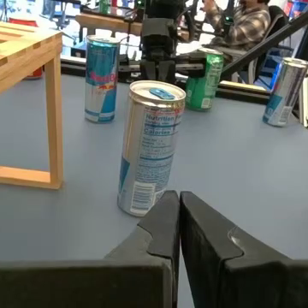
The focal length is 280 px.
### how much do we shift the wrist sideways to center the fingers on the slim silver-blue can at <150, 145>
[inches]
0.5 to the left

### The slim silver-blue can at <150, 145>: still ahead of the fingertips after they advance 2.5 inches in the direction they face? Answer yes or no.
Yes

